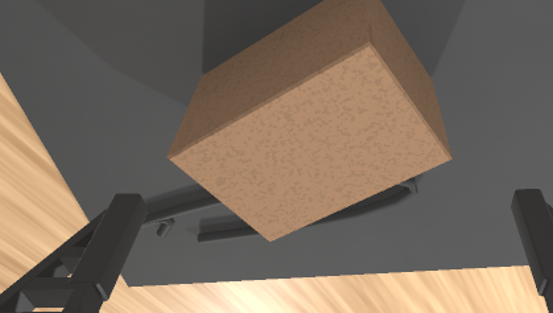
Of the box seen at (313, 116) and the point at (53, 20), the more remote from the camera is the point at (53, 20).
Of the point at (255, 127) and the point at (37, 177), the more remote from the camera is the point at (37, 177).
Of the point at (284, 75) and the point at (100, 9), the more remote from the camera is the point at (100, 9).
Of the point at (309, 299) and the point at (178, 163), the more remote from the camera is the point at (309, 299).
